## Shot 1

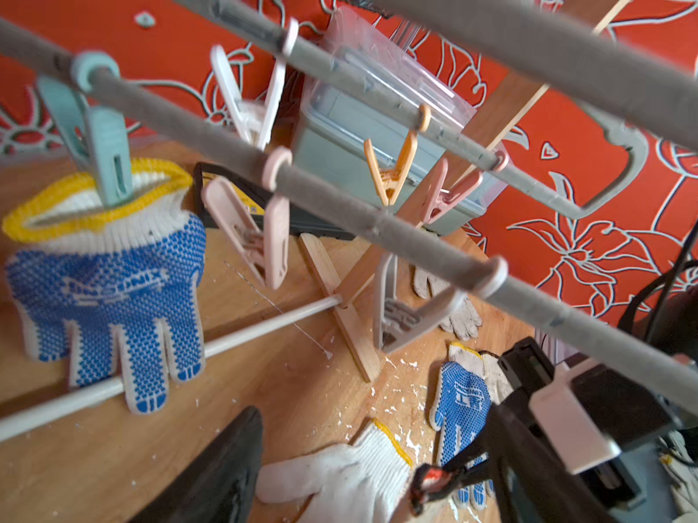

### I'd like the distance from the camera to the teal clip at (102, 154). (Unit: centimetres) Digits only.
12.9

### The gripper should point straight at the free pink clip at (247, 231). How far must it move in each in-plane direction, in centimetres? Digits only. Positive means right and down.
(-5.9, -3.4)

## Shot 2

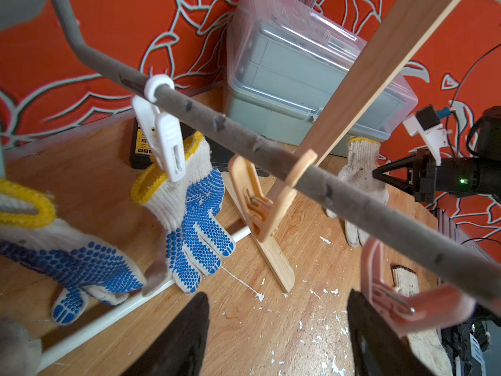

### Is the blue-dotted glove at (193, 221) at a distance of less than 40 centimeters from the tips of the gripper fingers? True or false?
True

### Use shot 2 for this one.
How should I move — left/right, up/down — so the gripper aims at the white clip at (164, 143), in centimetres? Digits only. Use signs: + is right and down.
(-7.5, -4.6)

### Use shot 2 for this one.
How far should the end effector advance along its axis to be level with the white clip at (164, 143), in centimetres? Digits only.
7.4

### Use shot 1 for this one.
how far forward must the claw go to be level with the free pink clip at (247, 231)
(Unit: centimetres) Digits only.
6.6

